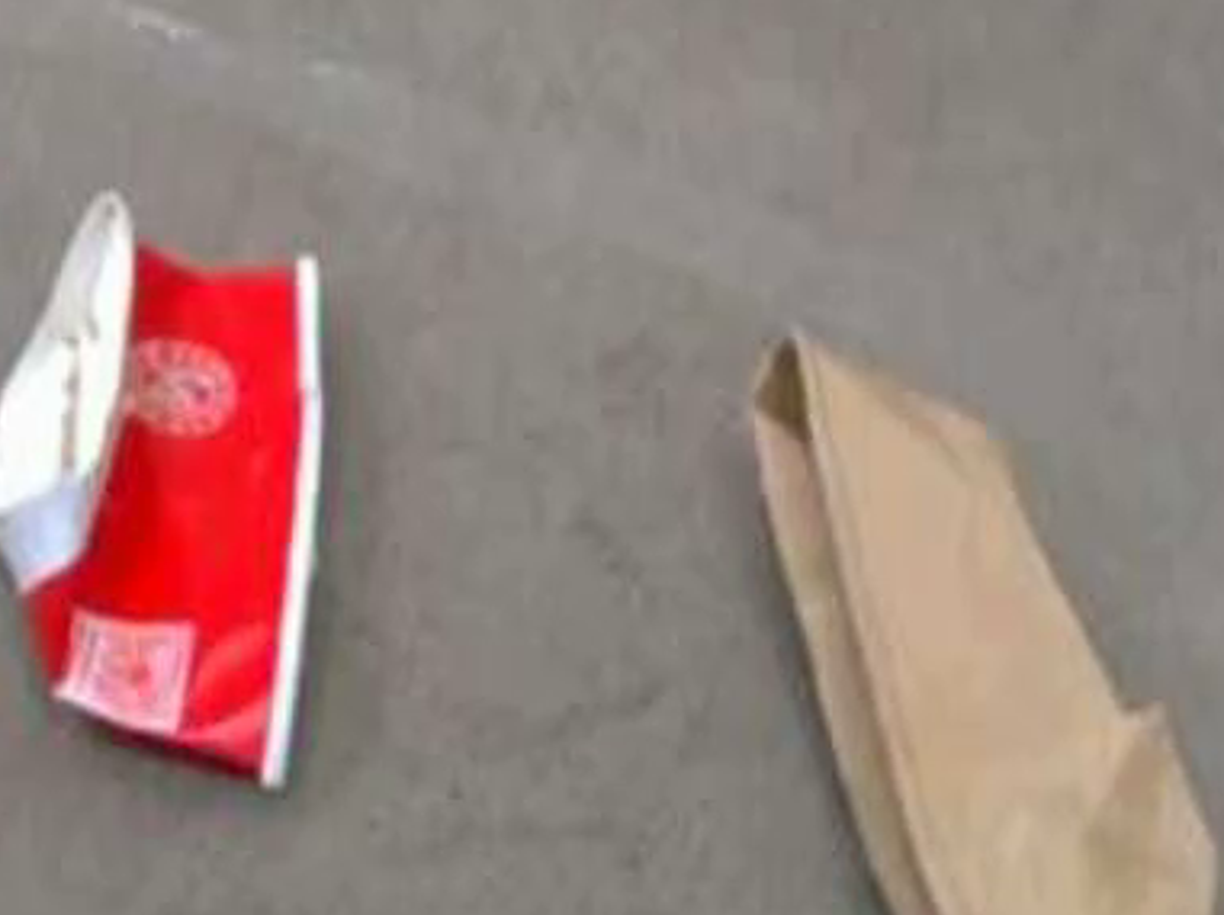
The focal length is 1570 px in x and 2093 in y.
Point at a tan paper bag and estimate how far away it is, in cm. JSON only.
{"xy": [1042, 858], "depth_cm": 41.6}
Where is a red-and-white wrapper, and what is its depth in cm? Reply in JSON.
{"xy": [155, 441], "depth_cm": 50.3}
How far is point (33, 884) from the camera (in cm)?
42.4
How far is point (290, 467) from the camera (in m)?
0.505
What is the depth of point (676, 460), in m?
0.557
